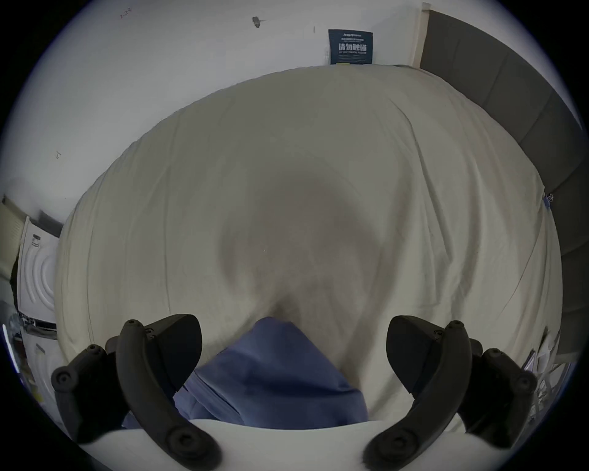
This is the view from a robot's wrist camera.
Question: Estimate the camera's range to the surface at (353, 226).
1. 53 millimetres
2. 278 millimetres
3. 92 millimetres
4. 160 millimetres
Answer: 4. 160 millimetres

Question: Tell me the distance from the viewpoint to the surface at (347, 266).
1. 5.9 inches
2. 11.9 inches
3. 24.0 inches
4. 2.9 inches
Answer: 1. 5.9 inches

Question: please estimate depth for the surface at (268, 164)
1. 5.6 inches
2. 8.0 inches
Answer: 2. 8.0 inches

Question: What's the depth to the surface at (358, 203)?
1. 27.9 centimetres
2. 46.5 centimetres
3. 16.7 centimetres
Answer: 3. 16.7 centimetres

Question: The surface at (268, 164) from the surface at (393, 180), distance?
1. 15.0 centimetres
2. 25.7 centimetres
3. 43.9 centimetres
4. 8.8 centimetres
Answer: 1. 15.0 centimetres

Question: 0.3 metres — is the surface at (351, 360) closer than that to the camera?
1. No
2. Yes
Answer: 2. Yes

